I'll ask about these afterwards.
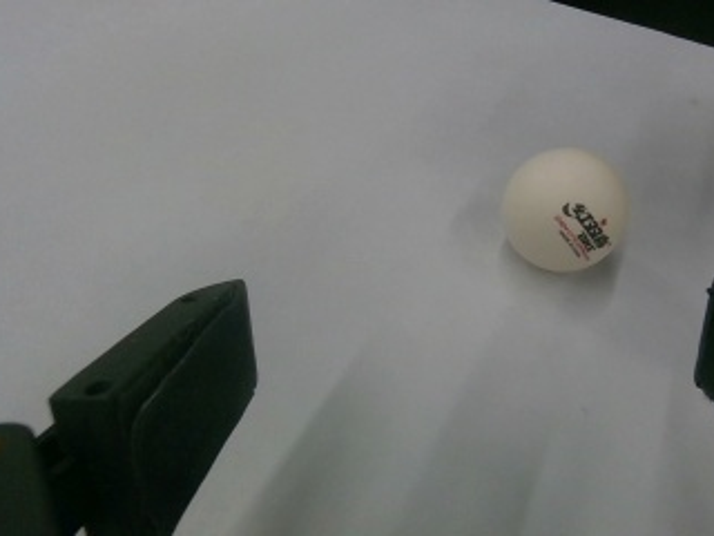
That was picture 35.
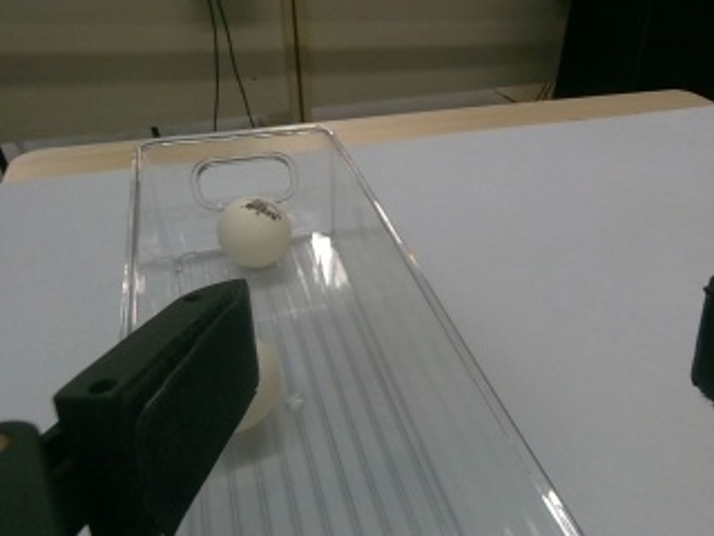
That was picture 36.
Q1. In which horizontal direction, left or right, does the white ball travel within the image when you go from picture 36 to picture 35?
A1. Right.

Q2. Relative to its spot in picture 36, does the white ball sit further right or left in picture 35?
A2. Right.

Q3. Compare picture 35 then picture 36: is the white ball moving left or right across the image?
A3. Left.

